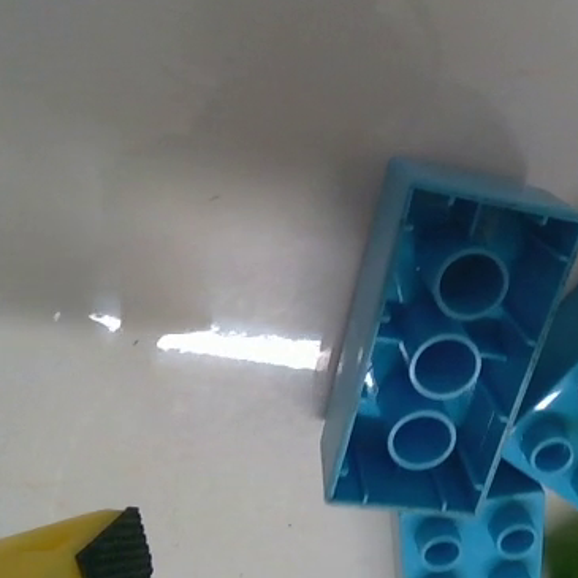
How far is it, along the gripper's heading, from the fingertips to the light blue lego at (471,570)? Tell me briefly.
Approximately 28mm.

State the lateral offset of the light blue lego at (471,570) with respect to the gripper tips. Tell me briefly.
Just about 19mm right.

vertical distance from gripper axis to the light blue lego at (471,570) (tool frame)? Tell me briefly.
Roughly 39mm down.

